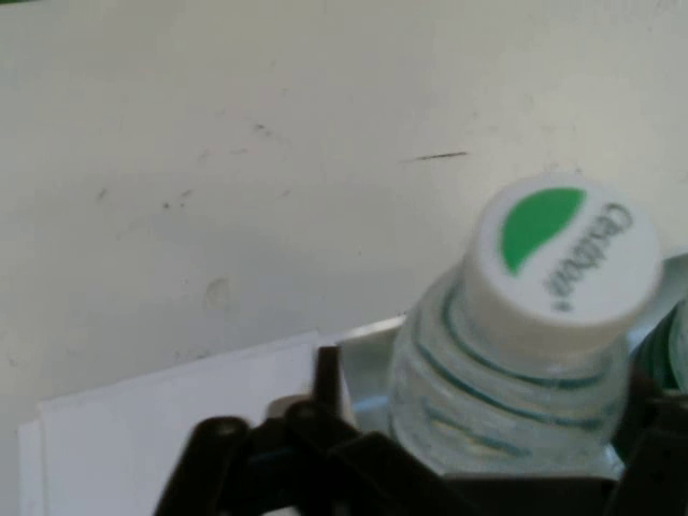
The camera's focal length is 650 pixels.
1. What's the straight distance from the point at (138, 259) over to the point at (151, 392)?
A) 8.0 centimetres B) 13.6 centimetres
B
2. Measure how much further back the point at (151, 392) is relative to the point at (504, 257).
A) 20.6 centimetres B) 38.8 centimetres C) 10.9 centimetres D) 73.2 centimetres
C
3. I'd like the distance from the camera to the point at (138, 259).
A) 137.6 centimetres B) 34.5 centimetres C) 54.7 centimetres D) 86.8 centimetres
B
4. does the point at (15, 242) exceed 50 centimetres in distance from the camera
A) Yes B) No
B
